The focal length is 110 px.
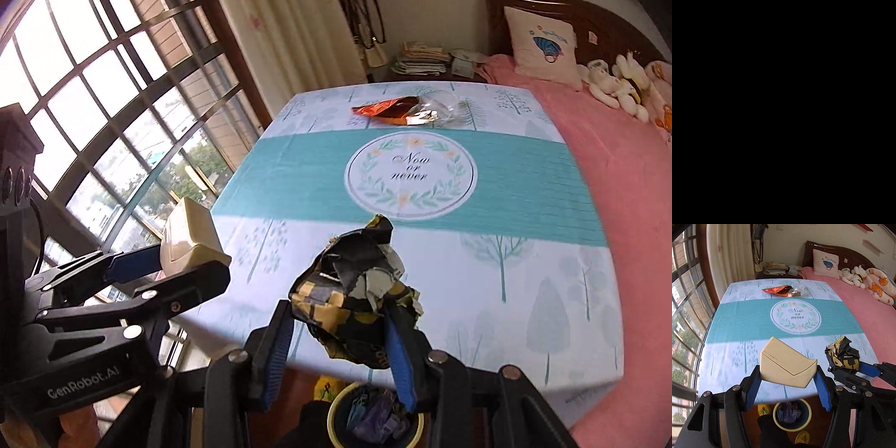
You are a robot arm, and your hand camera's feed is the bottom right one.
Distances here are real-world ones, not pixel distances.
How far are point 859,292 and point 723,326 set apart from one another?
1.455 meters

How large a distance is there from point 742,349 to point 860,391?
31.0 cm

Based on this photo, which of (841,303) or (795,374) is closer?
(795,374)

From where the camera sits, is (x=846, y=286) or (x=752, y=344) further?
(x=846, y=286)

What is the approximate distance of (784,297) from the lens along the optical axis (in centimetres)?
48.0

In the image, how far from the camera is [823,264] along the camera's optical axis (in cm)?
100.8

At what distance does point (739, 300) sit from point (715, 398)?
1.571ft

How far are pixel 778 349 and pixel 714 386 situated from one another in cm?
26.0

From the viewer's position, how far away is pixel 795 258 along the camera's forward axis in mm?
1190

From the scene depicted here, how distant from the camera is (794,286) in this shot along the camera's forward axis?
0.506m

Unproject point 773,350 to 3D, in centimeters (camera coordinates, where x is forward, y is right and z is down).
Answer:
(10.8, -1.1, 1.4)

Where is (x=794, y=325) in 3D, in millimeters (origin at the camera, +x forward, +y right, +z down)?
(377, 36, -37)

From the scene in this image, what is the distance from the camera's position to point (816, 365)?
3.95 inches

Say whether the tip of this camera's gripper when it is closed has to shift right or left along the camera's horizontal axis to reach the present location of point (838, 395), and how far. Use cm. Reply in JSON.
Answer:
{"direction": "right", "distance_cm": 4.0}

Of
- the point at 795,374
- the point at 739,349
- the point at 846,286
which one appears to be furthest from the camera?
the point at 846,286

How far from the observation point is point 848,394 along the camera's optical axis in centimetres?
6.2

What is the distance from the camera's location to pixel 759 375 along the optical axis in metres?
0.104

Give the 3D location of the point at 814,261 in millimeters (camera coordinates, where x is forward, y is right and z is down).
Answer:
(1047, 369, -936)

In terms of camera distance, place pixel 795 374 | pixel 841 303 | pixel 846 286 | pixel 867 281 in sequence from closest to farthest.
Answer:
pixel 795 374 < pixel 841 303 < pixel 846 286 < pixel 867 281

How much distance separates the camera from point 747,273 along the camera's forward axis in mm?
795

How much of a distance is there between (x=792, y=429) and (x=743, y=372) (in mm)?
533

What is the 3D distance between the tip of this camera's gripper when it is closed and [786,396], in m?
0.154

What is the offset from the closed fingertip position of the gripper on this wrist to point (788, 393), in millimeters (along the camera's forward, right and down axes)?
(113, 9, 104)

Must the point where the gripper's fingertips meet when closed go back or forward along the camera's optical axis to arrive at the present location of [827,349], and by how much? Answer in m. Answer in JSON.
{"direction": "forward", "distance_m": 0.033}

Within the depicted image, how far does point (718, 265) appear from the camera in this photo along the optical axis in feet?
1.538

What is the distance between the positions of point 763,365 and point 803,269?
4.520ft

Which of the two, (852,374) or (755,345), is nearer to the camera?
(852,374)
